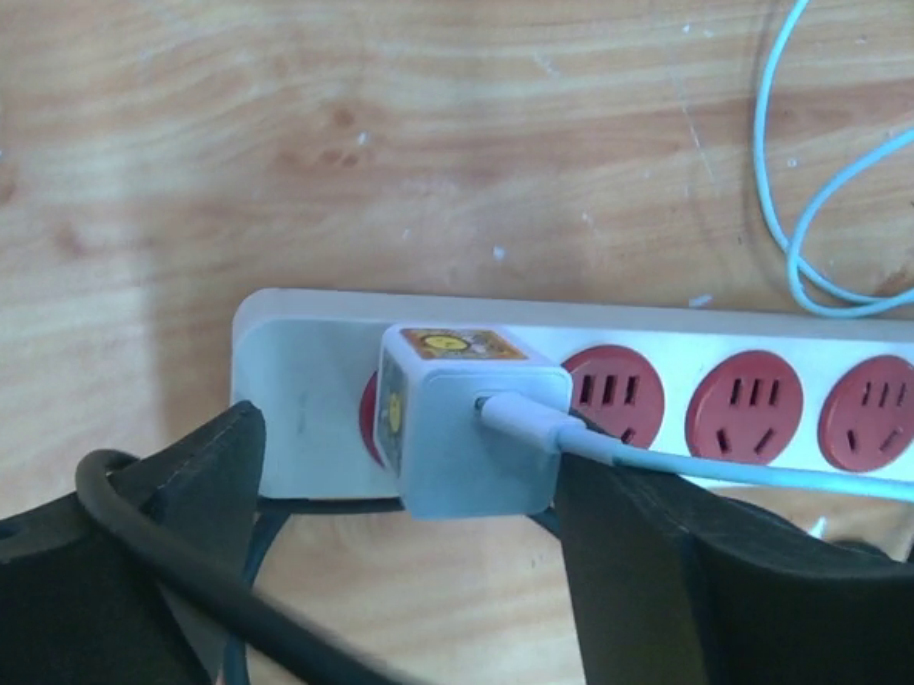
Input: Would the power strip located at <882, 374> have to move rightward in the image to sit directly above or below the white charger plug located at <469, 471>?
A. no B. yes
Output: A.
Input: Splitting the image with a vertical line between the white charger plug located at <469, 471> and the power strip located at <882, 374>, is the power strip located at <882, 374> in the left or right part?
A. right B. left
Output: A.
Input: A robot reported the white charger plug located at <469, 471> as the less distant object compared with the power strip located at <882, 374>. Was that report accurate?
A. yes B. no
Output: A.
